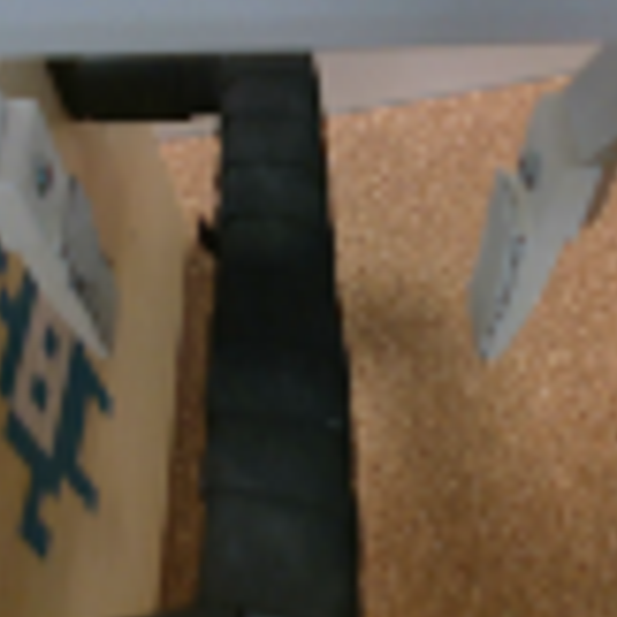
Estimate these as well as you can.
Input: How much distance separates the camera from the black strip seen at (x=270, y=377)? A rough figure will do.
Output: Approximately 15 centimeters
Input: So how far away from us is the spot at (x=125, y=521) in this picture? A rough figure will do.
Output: Approximately 25 centimeters
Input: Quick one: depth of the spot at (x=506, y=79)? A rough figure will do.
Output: Approximately 41 centimeters
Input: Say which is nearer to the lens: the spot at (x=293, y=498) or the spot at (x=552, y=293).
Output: The spot at (x=293, y=498)
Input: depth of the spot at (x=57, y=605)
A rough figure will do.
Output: Approximately 20 centimeters
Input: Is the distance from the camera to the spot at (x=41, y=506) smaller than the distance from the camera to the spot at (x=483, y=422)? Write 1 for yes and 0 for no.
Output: 1
